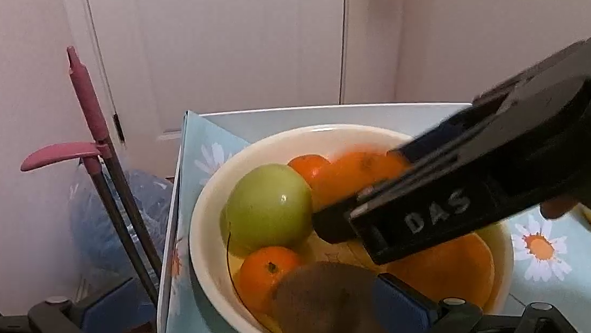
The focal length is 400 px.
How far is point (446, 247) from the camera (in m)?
0.183
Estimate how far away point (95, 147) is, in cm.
44.5
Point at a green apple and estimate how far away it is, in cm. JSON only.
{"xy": [267, 211], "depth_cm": 22.4}
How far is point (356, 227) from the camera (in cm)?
12.7
